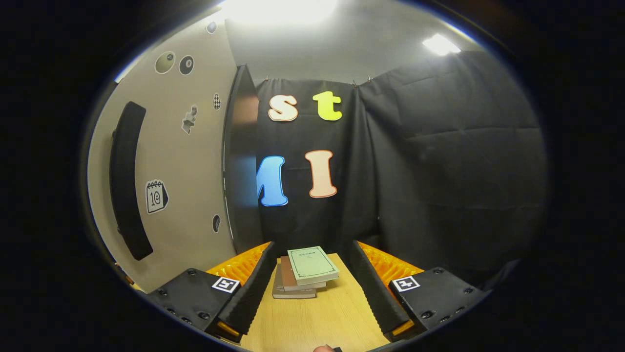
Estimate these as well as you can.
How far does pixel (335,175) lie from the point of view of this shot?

Approx. 83.3 cm.

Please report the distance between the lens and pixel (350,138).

Approx. 84.7 cm.

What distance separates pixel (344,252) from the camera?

Approx. 81.6 cm.

